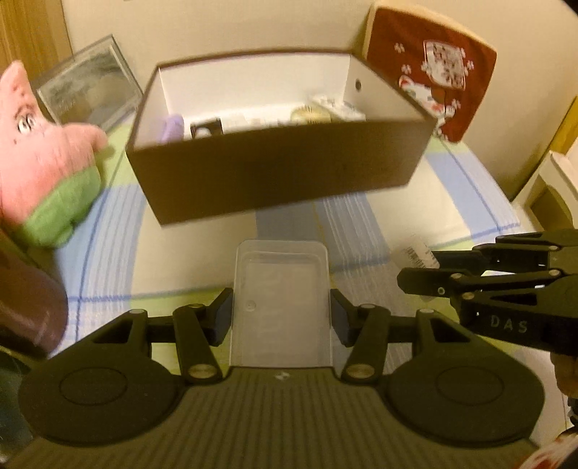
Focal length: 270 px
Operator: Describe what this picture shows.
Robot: Black gripper jaws hold a pale rounded rectangular object above a striped cloth, with an open brown box of items behind it and a pink and green plush toy at the left.
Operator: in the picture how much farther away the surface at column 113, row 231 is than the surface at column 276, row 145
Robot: 48 millimetres
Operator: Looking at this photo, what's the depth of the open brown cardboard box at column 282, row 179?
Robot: 292 millimetres
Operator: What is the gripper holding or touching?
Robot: A pale, rounded rectangular object
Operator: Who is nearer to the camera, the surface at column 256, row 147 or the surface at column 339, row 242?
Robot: the surface at column 256, row 147
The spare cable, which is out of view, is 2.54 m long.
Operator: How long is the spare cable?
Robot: 2.54 m
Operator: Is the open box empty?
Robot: No, it has items in it.
